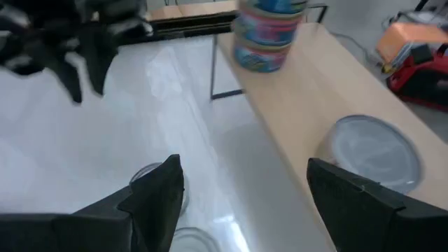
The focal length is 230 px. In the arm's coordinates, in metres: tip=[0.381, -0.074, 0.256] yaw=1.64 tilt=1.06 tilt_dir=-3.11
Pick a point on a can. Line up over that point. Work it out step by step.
Can: pixel (365, 146)
Where the gripper would land: below the picture
Gap right in the picture ≈ 0.128 m
Gap up in the picture ≈ 0.071 m
Picture right, in the arm's axes = (cos(yaw), sin(yaw)) = (cos(1.64), sin(1.64)) = (-0.069, 0.998)
Picture up, in the arm's axes = (-sin(yaw), cos(yaw)) = (-0.998, -0.069)
Move = gap right * picture right + gap up * picture up = 0.128 * (-0.069, 0.998) + 0.071 * (-0.998, -0.069) = (-0.080, 0.123) m
Target = tip + move = (0.381, -0.074) + (-0.080, 0.123) = (0.301, 0.049) m
Length of the move = sqrt((-0.080)^2 + 0.123^2) = 0.147 m
Lined up already (within 0.02 m)? 0.147 >= 0.02, so no
